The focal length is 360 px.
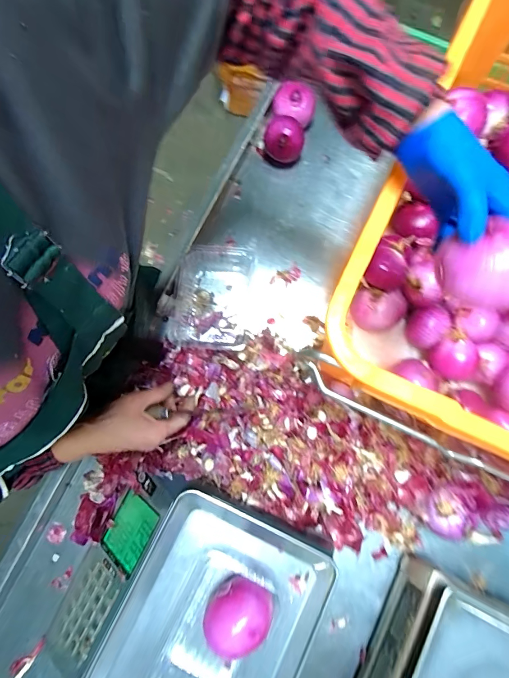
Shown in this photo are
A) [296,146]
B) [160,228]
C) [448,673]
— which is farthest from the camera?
[160,228]

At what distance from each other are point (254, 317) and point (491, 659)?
0.57 metres

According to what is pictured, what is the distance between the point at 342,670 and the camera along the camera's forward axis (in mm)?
549

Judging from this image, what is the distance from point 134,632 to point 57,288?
0.45 metres

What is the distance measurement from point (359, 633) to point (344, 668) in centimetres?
6.2

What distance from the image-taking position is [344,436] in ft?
1.81

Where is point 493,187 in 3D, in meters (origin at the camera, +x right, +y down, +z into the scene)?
(0.206, -0.131, 0.303)

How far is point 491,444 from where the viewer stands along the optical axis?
0.33 meters

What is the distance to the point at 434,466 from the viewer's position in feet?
1.81

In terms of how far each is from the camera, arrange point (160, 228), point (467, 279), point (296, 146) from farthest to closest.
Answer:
point (160, 228) > point (296, 146) > point (467, 279)

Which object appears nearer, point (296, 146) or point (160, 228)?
point (296, 146)

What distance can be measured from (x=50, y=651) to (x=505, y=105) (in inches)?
41.97

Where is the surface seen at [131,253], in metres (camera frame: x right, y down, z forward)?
(-0.105, -0.074, 0.321)

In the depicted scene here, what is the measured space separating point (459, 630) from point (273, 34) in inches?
27.42

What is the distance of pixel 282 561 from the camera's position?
19.18 inches

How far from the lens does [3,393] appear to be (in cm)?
26.6

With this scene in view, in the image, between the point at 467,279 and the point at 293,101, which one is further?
the point at 293,101

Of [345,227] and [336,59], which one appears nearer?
[336,59]

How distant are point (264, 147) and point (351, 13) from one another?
1.339ft

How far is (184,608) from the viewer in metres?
0.47

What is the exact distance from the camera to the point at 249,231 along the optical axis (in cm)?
67.3

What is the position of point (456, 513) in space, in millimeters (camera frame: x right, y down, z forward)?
(295, 254, 512)

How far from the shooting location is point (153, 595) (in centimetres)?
47.1
